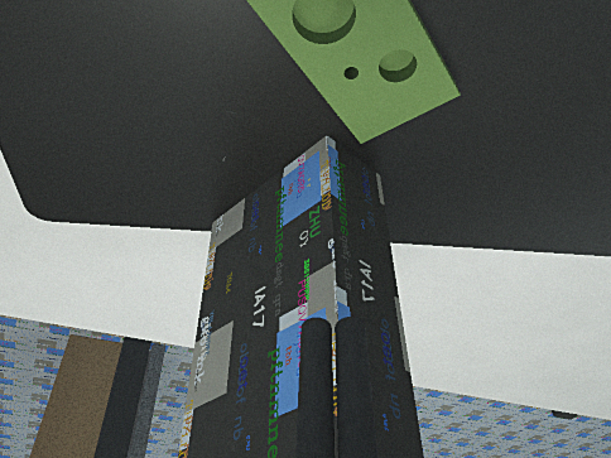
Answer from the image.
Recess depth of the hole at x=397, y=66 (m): 0.012 meters
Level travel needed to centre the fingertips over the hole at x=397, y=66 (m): 0.063 meters
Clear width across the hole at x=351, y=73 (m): 0.009 meters
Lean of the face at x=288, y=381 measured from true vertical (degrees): 0°
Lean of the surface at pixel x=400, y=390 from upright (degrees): 0°
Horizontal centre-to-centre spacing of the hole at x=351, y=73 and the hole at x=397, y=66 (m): 0.027 meters
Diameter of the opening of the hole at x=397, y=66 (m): 0.022 meters
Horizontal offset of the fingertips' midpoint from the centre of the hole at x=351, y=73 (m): 0.049 meters
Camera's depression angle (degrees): 39°
